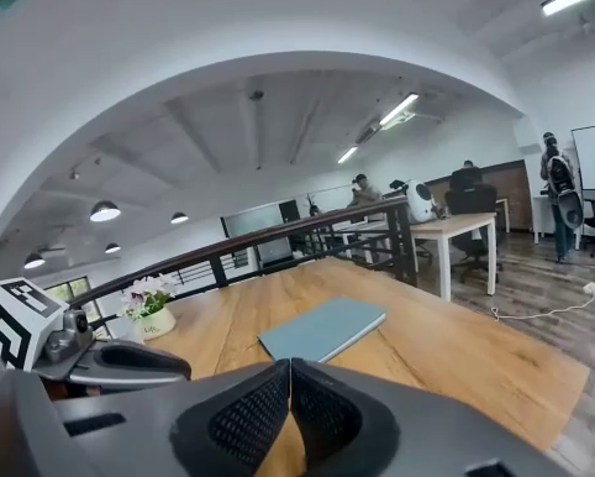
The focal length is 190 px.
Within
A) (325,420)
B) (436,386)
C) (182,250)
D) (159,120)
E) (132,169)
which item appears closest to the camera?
(325,420)

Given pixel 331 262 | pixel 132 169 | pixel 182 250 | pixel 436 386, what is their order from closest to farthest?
pixel 436 386
pixel 331 262
pixel 132 169
pixel 182 250

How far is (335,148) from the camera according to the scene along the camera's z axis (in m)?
6.066

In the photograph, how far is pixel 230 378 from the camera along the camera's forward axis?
66 millimetres

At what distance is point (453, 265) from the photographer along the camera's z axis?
6.847 feet

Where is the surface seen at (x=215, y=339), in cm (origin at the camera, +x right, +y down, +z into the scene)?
(-20.0, 23.9, 38.6)

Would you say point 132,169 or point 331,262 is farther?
point 132,169

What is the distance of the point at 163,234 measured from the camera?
517.4cm

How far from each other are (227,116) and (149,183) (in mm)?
2782

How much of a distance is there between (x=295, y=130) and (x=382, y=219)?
10.372 ft

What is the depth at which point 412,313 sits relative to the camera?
303 mm

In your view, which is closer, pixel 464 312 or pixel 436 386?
pixel 436 386

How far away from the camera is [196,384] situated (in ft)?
0.183

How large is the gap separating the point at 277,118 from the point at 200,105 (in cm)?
165.5

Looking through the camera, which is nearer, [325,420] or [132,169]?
[325,420]

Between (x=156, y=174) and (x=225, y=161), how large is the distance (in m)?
1.944

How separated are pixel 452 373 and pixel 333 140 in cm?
615.2

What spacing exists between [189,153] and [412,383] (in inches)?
212.52

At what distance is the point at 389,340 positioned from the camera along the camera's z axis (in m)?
0.252

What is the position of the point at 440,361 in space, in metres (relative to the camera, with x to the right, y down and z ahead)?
(0.189, 0.152, 0.176)

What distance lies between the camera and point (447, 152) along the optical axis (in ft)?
11.828

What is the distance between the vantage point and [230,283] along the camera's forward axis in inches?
41.09

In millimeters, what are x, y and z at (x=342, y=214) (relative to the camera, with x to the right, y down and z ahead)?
(273, -150, 1129)
